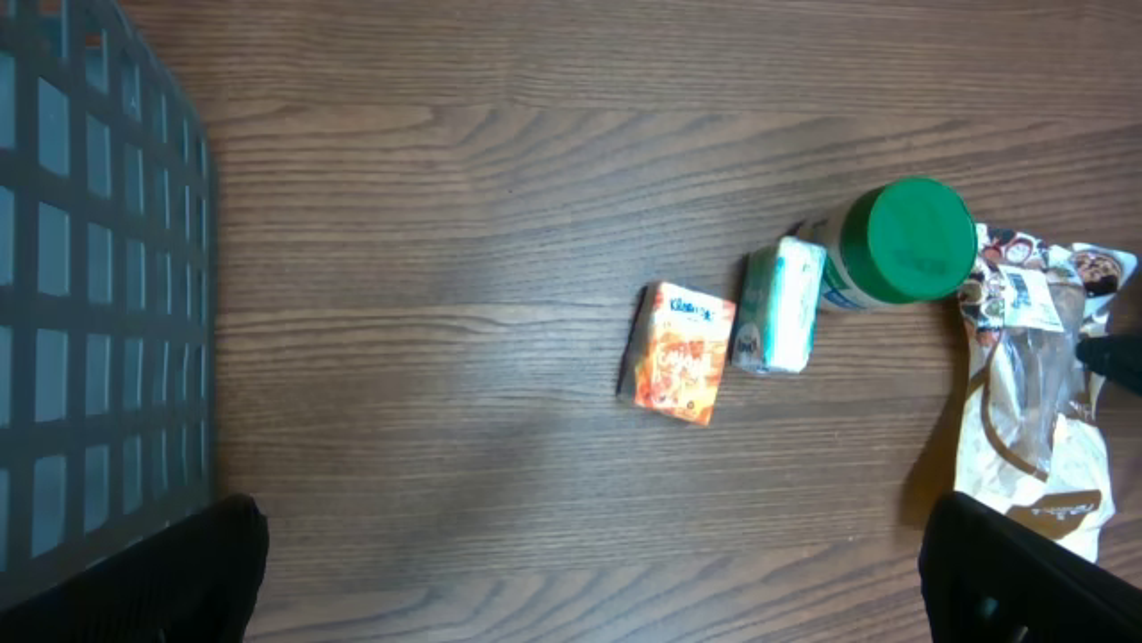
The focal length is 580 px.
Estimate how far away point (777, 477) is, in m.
0.369
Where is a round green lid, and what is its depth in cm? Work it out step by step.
Pixel: (910, 225)
Endpoints: (844, 257), (972, 225)
Size in pixels = √((972 - 844)² + (257 - 225)²) = 132 px
Real size ≈ 7.0 cm
Depth = focal length · real size / size in pixels = 580 · 7.0 / 132 = 30.8 cm
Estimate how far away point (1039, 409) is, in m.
0.369
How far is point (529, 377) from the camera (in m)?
0.350
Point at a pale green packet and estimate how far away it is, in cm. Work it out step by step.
Pixel: (775, 324)
Endpoints: (768, 373), (788, 239)
Size in pixels = √((788 - 768)² + (373 - 239)²) = 135 px
Real size ≈ 7.6 cm
Depth = focal length · real size / size in pixels = 580 · 7.6 / 135 = 32.7 cm
